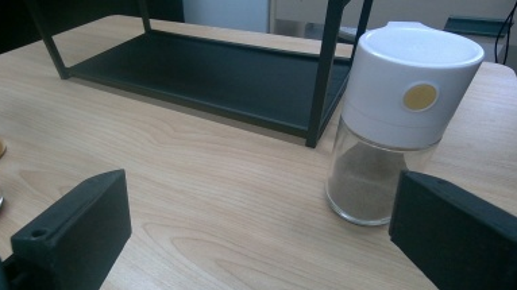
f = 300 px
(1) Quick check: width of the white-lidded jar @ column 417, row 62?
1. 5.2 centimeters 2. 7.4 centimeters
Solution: 1.
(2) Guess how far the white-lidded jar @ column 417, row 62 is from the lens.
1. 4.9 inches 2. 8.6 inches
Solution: 1.
